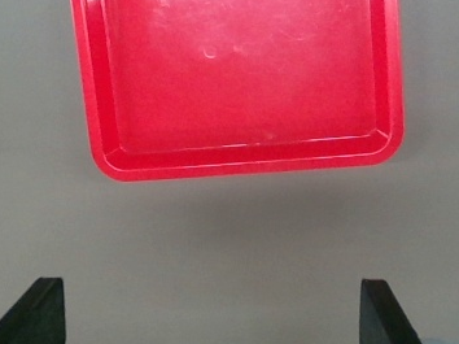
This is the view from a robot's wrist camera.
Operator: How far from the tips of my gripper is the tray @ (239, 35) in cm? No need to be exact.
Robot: 40
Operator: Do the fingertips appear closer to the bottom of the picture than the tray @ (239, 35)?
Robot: yes
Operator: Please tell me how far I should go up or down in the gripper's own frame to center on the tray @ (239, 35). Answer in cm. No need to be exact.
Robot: 10 up
